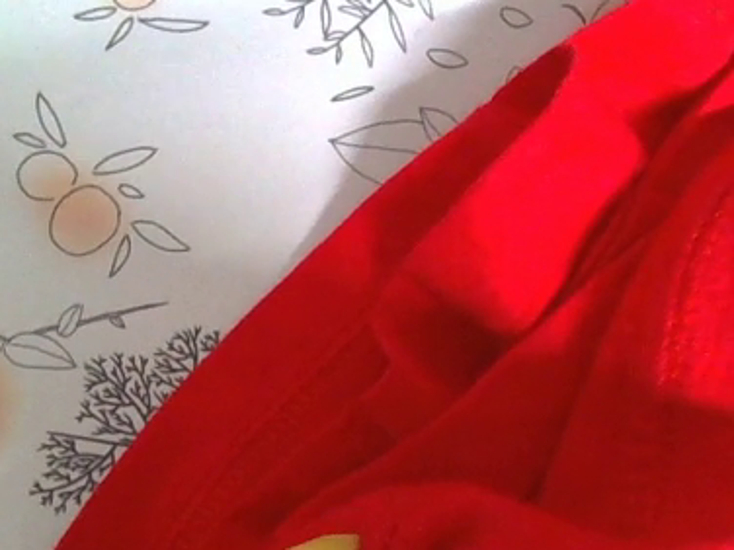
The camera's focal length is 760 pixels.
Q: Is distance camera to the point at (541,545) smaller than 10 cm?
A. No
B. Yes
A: B
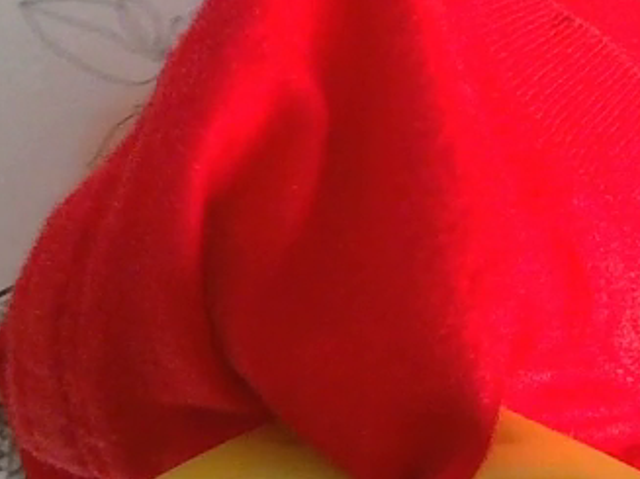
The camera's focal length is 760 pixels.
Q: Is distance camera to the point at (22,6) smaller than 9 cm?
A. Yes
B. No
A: B
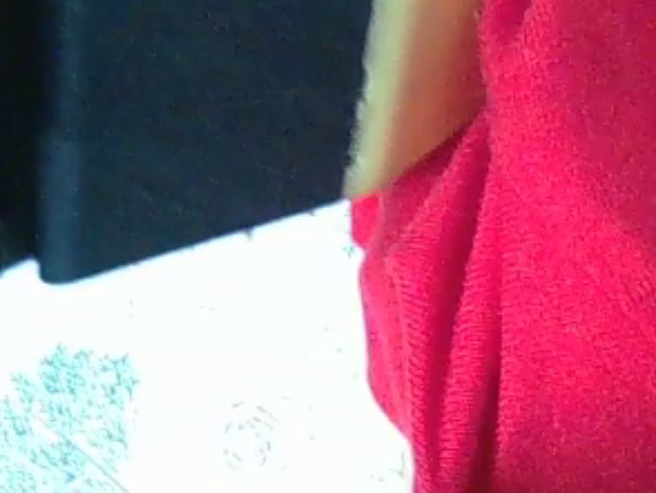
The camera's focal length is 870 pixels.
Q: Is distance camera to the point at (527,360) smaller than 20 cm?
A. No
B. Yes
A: B
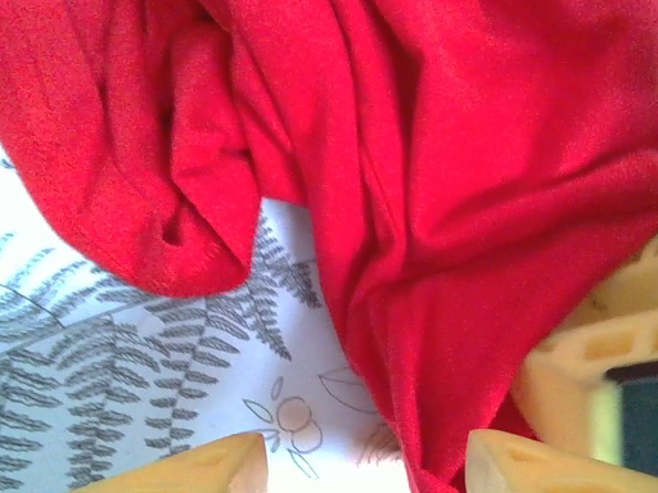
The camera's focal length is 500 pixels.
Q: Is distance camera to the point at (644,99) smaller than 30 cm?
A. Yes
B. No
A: A
